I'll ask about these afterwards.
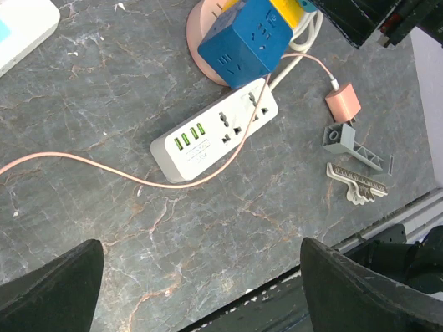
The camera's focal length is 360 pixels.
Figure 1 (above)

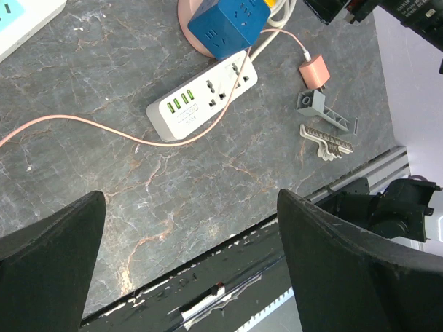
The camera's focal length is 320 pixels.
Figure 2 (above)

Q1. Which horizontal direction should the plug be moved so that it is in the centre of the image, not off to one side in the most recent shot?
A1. left

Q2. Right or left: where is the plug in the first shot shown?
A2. right

